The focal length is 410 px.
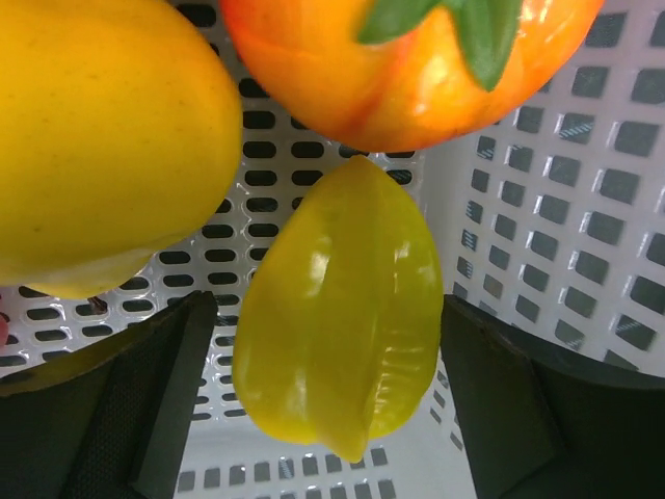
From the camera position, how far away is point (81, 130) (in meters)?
0.067

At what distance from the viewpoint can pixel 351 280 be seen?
10.4cm

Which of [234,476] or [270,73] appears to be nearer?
[270,73]

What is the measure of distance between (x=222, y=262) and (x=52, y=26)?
0.305 feet

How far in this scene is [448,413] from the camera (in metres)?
0.166

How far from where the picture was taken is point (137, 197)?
78 millimetres

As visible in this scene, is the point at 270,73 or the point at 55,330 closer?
the point at 270,73

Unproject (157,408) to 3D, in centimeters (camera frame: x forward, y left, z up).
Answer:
(10.4, 4.5, -4.0)

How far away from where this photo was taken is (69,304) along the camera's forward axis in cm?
14.3

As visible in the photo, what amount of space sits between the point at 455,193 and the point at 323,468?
0.417ft

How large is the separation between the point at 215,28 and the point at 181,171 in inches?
2.37

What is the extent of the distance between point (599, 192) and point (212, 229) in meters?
0.116

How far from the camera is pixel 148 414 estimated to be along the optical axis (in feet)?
0.333

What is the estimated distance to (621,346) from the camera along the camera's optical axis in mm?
100

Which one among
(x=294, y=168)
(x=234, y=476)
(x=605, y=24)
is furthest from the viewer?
(x=234, y=476)

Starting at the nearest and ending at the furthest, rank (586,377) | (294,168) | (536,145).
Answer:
(586,377) → (536,145) → (294,168)

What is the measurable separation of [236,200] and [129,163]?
65 mm

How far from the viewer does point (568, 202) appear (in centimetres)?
10.5

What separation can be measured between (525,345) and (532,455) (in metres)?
0.022

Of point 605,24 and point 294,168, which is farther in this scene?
point 294,168

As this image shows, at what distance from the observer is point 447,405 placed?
0.166 m

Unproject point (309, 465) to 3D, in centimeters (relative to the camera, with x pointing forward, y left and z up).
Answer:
(17.6, 1.1, -9.3)

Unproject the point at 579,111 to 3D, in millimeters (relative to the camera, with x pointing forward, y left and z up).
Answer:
(98, -60, 34)
